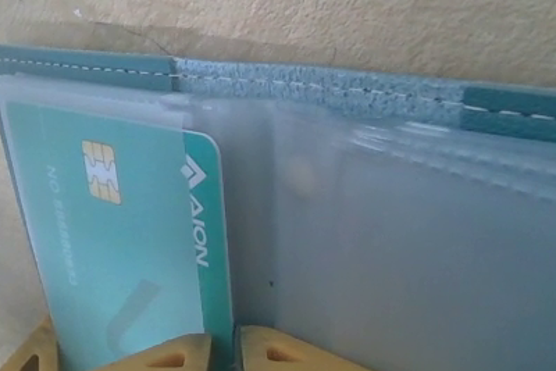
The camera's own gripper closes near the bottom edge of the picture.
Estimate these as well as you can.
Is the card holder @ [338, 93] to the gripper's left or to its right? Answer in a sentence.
With the gripper as reference, the card holder @ [338, 93] sits to the right.

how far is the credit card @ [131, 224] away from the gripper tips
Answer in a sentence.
Distance from the claw tips to the credit card @ [131, 224] is estimated at 28 mm.

